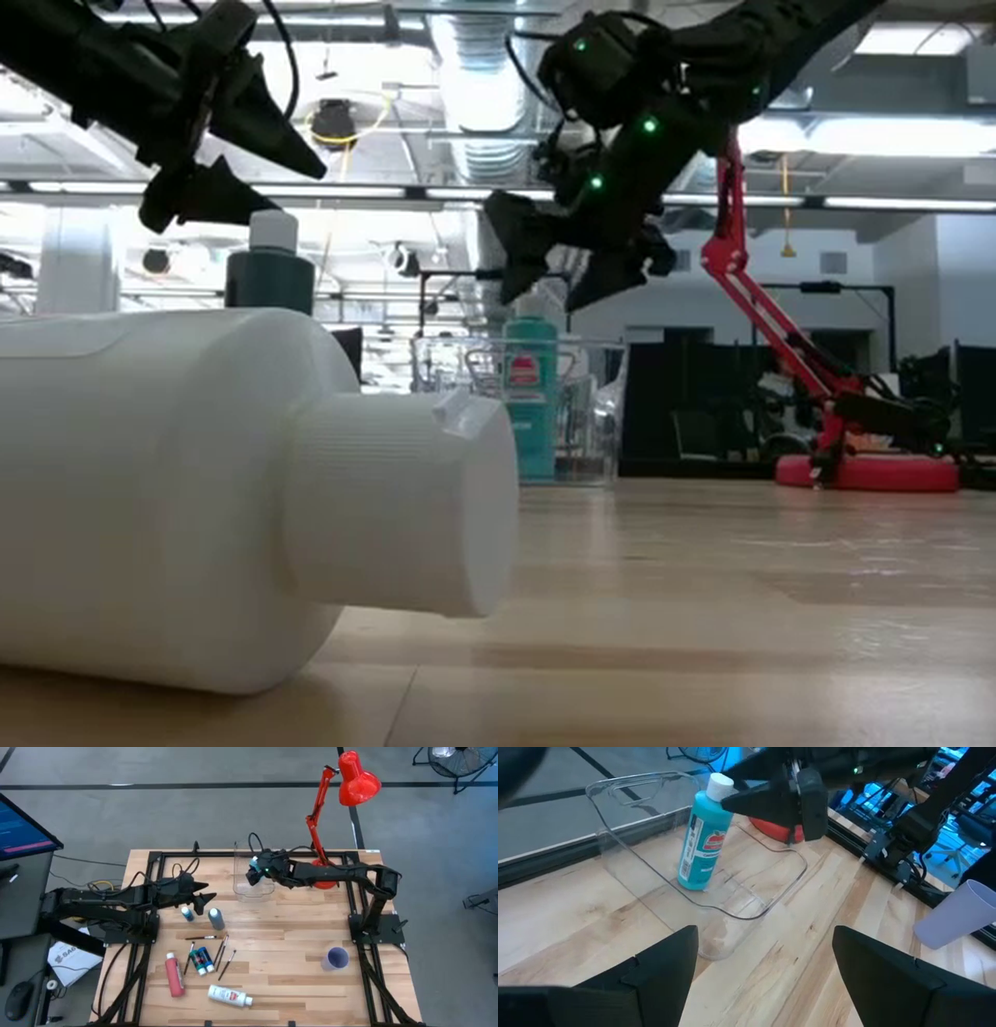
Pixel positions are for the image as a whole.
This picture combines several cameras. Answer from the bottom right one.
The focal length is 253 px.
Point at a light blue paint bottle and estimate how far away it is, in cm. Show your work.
Position in the image: (702, 835)
Edge pixels: (687, 826), (724, 837)
Apparent span = sqrt((724 - 687)^2 + (837 - 826)^2) = 39 px
Real span ≈ 4.6 cm
Depth = focal length * real span / apparent span = 253 * 4.6 / 39 = 29.8 cm
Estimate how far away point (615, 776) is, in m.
2.075
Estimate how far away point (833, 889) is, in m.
0.513
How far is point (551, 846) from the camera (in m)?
0.327
